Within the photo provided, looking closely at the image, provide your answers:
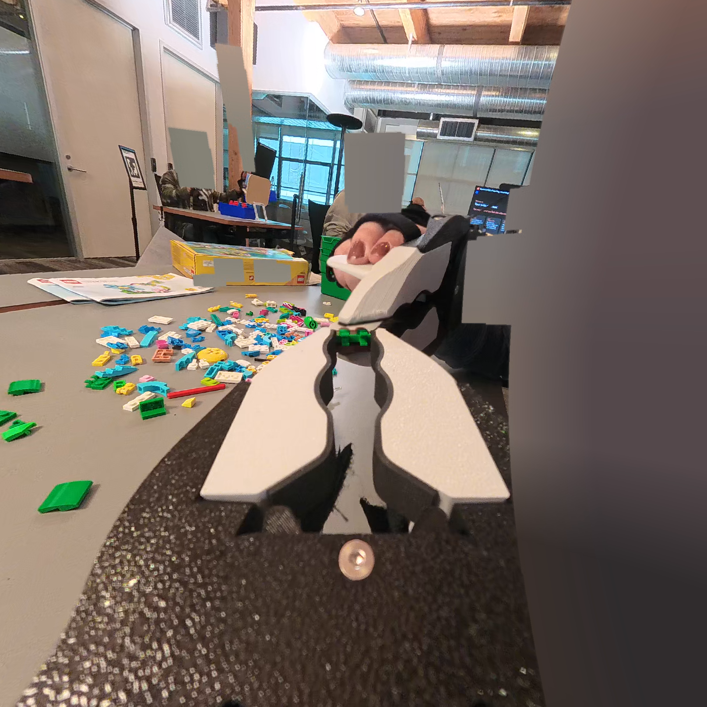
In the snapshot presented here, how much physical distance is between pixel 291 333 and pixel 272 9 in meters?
5.07

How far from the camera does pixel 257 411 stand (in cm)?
8.3

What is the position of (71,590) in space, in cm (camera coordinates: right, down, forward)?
(-12.2, 10.2, 12.8)

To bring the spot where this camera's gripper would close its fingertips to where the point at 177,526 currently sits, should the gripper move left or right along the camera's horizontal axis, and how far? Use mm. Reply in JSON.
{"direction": "left", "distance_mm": 34}

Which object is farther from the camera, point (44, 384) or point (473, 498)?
point (44, 384)

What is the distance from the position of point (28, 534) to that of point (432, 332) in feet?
0.79

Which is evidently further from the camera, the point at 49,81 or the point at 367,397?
the point at 49,81

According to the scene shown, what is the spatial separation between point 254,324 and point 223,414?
381mm

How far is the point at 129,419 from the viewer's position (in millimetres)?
227

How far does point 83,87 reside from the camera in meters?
2.98

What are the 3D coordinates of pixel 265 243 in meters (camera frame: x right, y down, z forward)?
(-0.934, -1.166, 3.156)

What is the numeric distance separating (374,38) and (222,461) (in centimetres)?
652.9

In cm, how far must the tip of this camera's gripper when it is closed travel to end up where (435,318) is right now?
7.4

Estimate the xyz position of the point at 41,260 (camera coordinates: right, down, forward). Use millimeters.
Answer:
(-3156, -941, 3003)

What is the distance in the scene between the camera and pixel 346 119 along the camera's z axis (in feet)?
10.44

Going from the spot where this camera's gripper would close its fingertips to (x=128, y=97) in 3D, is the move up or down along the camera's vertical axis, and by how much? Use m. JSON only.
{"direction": "up", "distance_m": 2.882}

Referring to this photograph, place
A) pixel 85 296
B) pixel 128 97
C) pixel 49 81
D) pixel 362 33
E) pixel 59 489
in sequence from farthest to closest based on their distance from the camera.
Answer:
1. pixel 362 33
2. pixel 128 97
3. pixel 49 81
4. pixel 85 296
5. pixel 59 489

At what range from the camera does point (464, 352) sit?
1.131ft

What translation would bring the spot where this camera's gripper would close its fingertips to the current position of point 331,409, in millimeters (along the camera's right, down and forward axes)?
(-21, 63, 140)

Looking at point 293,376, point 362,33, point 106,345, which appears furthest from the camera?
point 362,33

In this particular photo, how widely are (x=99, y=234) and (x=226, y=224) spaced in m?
2.35

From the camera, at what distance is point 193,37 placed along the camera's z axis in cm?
372.4

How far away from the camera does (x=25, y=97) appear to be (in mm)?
2654

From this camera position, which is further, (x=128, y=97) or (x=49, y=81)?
(x=128, y=97)

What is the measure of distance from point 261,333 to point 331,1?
5555mm

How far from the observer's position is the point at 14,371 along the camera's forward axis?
25.5cm

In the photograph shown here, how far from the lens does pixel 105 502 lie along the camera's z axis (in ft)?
0.54
